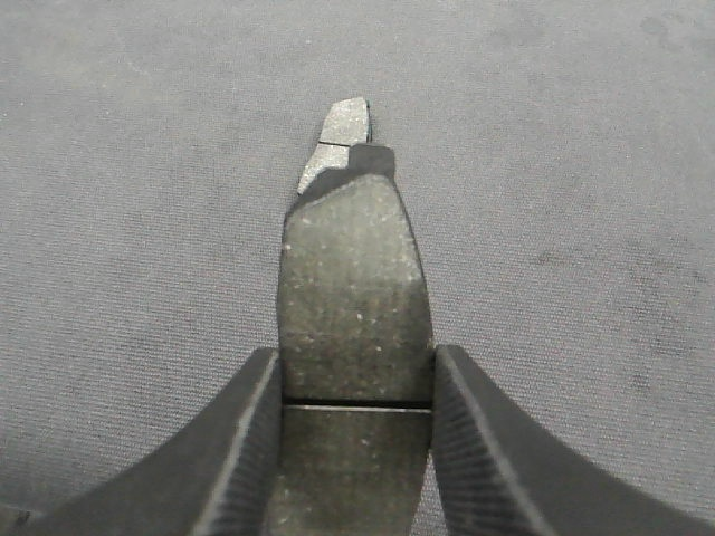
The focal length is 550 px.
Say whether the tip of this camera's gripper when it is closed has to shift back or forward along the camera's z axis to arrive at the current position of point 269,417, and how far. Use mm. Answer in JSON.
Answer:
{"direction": "back", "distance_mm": 18}

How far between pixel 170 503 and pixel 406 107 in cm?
36.8

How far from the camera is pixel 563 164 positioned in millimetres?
368

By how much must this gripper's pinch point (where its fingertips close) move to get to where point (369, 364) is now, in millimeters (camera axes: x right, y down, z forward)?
(2, -5, 0)

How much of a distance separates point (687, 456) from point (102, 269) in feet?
1.096

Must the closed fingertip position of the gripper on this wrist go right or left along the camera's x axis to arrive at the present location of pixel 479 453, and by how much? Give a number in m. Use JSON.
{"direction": "right", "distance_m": 0.019}

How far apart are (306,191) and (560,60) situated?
0.366 meters

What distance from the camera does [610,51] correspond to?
0.428 meters

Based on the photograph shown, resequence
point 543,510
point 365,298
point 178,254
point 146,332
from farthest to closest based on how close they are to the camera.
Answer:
point 178,254 > point 146,332 > point 365,298 > point 543,510

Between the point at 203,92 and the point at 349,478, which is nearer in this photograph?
the point at 349,478

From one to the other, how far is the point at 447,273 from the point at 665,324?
0.119 meters

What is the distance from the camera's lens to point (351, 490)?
4.81 inches

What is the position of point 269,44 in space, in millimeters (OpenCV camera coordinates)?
(-74, -168, 452)

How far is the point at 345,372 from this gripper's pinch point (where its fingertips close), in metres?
0.005

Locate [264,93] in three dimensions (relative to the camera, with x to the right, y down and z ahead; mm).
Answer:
(-73, -119, 419)

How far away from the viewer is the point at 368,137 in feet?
1.240

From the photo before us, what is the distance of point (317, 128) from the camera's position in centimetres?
39.5

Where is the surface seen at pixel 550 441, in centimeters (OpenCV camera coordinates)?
(2.8, 2.8, 8.3)

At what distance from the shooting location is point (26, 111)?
1.380 feet

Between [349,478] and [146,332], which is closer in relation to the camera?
[349,478]

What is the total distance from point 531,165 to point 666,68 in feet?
0.475

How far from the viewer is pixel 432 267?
1.081ft

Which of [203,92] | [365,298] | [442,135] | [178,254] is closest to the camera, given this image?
[365,298]

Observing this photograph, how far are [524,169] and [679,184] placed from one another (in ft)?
0.312

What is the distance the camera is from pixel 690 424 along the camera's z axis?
0.276m

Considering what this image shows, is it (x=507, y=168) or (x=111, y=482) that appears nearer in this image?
(x=111, y=482)

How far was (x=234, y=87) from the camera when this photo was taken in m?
0.424
